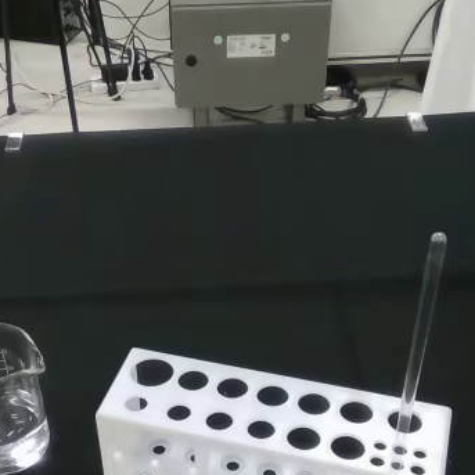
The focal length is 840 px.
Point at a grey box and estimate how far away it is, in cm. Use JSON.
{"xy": [249, 47], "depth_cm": 237.7}
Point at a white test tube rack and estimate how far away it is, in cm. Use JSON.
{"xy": [277, 471], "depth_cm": 54.8}
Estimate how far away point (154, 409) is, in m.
0.571
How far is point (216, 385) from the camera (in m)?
0.585
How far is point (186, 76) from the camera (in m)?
2.441
